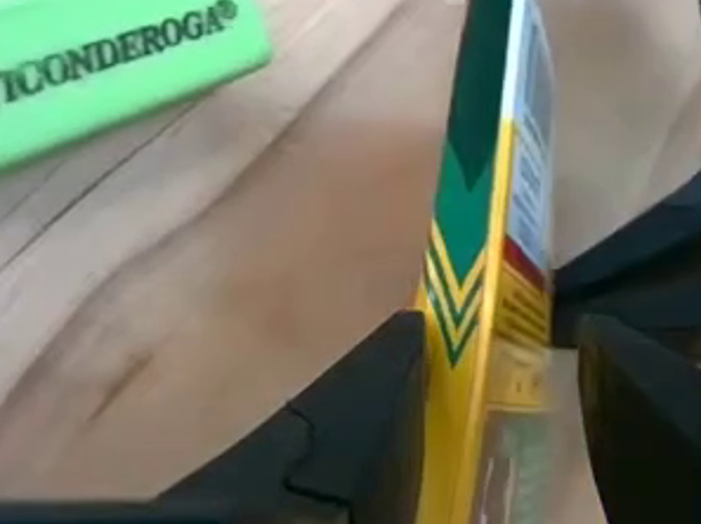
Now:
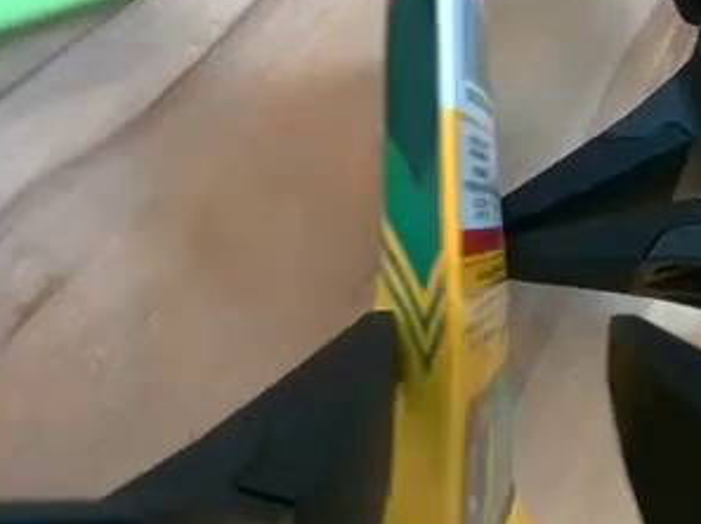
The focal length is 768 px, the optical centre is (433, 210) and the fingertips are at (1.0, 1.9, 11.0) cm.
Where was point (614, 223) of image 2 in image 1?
[671, 292]
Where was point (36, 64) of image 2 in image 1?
[124, 156]
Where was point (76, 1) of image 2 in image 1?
[163, 96]
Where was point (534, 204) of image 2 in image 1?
[589, 274]
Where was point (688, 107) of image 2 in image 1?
out of view
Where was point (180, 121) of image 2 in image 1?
[254, 202]
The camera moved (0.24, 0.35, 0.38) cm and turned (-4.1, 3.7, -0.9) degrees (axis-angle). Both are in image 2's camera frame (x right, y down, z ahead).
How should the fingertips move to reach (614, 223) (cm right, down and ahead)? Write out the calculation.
Match in image 1: (671, 292)
Lens distortion: small
With the camera's turn undone = (671, 292) rotated by (4.1, -3.7, 0.9) degrees = (616, 239)
Shift in y = 239 - 223 = 16 px
Pixels from centre = 239 - 210 = 29 px
Depth = (focal length · move down - pixels from centre · move ahead) / shift = (768 · 0.35 - 29 · 0.38) / 16 = (268.8 - 11.02) / 16 = 257.78 / 16 = 16.1 cm
Right of the camera = (x - centre x) · depth / focal length = (614 - 433) · 16.1 / 768 = 3.8 cm
Down from the camera = (y - centre y) · depth / focal length = (223 - 210) · 16.1 / 768 = 0.3 cm
Offset = (right, down, depth) - fingertips = (3.8, 0.3, 16.1) - (1.0, 1.9, 11.0) = (2.8, -1.6, 5.1) cm
Between the fingers? no
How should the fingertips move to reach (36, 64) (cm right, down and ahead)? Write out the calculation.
Match in image 1: (124, 156)
Lens distortion: small
With the camera's turn undone = (124, 156) rotated by (4.1, -3.7, 0.9) degrees = (63, 93)
Shift in y = 93 - 64 = 29 px
Pixels from centre = 93 - 210 = -117 px
Depth = (focal length · move down - pixels from centre · move ahead) / shift = (768 · 0.35 - (-117) · 0.38) / 29 = (268.8 - (-44.46)) / 29 = 313.26 / 29 = 10.8 cm
Right of the camera = (x - centre x) · depth / focal length = (36 - 433) · 10.8 / 768 = -5.6 cm
Down from the camera = (y - centre y) · depth / focal length = (64 - 210) · 10.8 / 768 = -2.1 cm
Offset = (right, down, depth) - fingertips = (-5.6, -2.1, 10.8) - (1.0, 1.9, 11.0) = (-6.6, -4.0, -0.2) cm
Between the fingers? no
